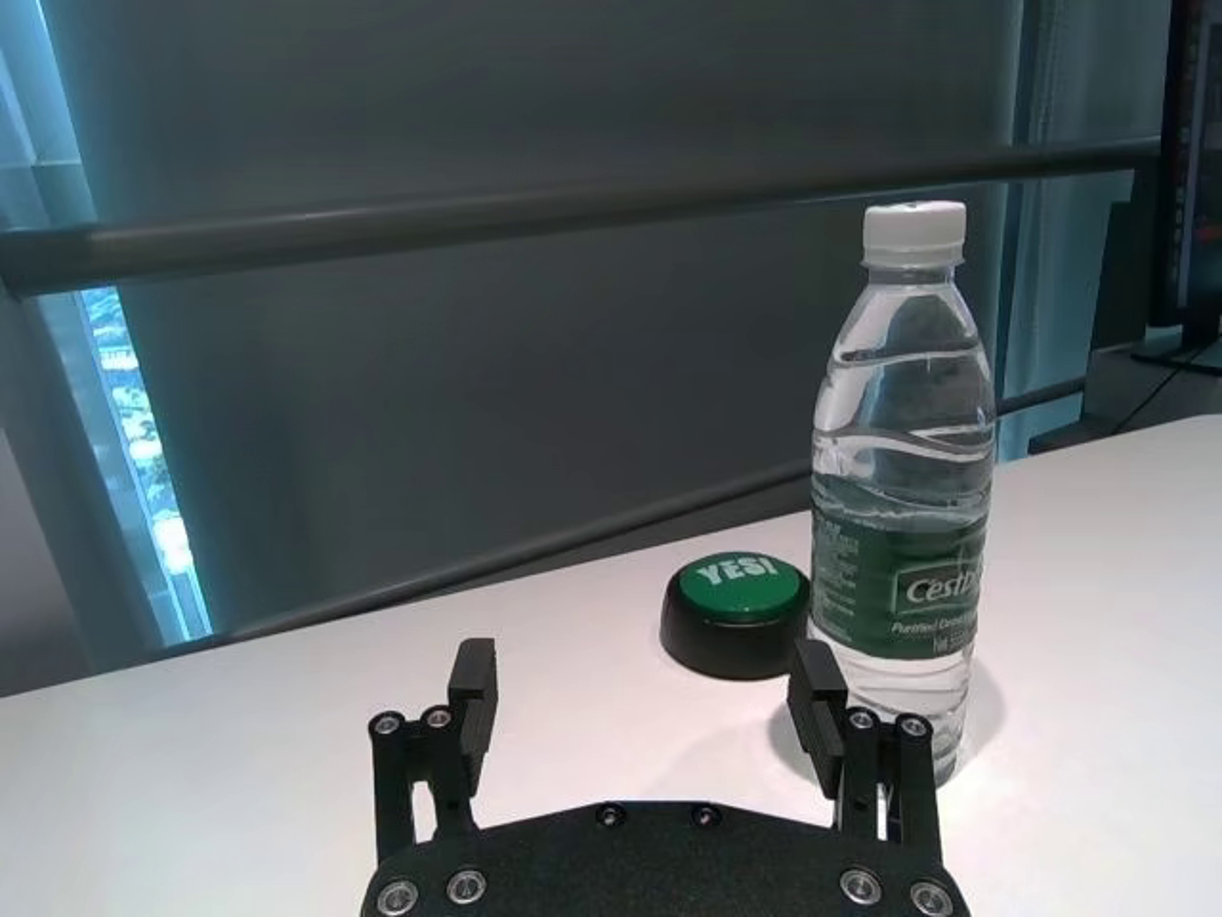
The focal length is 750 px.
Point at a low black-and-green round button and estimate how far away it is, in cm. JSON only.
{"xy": [736, 606], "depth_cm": 37.7}
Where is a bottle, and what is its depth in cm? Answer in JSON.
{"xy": [905, 415], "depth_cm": 25.4}
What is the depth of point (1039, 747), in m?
0.322
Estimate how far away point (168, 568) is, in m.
0.830
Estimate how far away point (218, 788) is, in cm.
33.9
